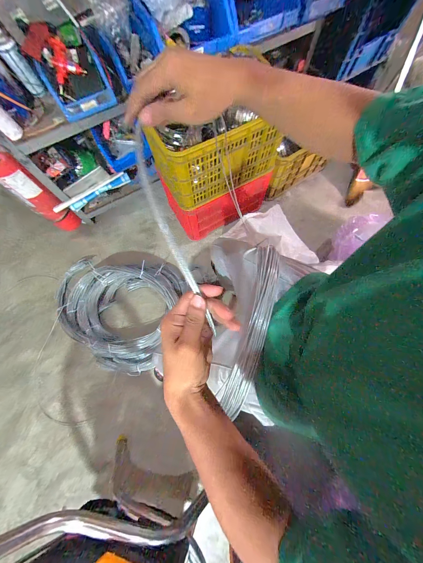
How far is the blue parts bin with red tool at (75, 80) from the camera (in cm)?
78.1
